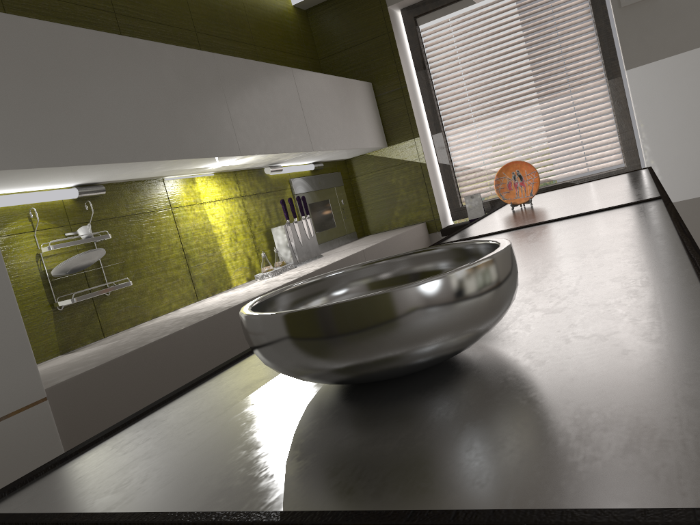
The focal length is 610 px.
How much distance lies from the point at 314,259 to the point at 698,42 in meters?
2.28

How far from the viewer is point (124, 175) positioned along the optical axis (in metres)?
2.20

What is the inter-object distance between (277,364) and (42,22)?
1.63m

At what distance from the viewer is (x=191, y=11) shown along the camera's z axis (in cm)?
296

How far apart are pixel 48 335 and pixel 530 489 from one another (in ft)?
6.35

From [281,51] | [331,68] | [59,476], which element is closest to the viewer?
[59,476]

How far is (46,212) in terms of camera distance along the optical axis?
2036 millimetres

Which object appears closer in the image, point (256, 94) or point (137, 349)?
point (137, 349)

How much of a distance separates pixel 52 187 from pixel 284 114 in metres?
1.19

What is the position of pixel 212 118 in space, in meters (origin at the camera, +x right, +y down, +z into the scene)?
(-0.54, -0.57, 2.39)

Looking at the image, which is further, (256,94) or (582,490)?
(256,94)

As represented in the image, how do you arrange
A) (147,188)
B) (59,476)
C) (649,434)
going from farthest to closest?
(147,188), (59,476), (649,434)

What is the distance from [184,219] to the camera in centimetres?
263

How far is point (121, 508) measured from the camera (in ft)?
1.58

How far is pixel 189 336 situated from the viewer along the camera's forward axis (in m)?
1.86

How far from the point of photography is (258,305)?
28.2 inches

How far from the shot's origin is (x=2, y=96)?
1.60 meters

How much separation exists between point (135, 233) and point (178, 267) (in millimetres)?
247

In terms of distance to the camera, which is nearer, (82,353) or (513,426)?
(513,426)

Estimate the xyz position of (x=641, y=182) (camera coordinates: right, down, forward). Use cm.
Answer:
(106, -29, 220)

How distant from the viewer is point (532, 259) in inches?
45.2

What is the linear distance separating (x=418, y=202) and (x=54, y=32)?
8.60 feet

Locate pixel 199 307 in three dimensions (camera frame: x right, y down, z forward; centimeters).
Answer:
(-58, 17, 233)
